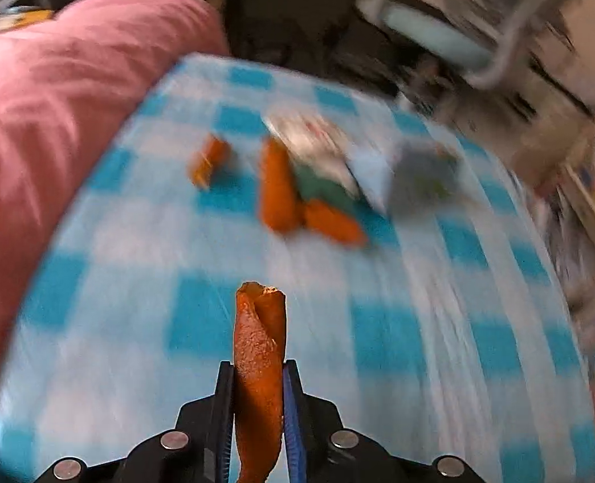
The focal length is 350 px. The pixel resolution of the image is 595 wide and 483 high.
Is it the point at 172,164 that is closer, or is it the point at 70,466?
the point at 70,466

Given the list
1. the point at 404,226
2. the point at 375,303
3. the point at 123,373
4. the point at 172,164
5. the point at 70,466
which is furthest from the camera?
the point at 404,226

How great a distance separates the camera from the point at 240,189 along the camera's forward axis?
0.267 metres

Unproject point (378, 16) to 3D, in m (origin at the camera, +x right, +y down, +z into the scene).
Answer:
(0.211, -0.548, 0.710)

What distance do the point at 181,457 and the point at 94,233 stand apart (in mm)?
179

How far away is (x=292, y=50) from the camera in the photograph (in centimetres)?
124.9

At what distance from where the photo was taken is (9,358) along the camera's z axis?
13.1cm

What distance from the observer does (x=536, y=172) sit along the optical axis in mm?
844

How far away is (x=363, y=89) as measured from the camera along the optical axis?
50.10 inches

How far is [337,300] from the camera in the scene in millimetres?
226

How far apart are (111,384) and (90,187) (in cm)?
14.8

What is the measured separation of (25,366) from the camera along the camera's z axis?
0.132 meters

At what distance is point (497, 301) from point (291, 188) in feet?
0.690

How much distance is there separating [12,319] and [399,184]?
0.295 metres

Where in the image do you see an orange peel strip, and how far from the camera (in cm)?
[259,363], 10.7 cm

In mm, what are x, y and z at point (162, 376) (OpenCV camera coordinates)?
(-67, 67, 158)

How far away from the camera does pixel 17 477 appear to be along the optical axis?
0.317 ft

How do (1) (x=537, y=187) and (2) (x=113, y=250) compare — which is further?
(1) (x=537, y=187)
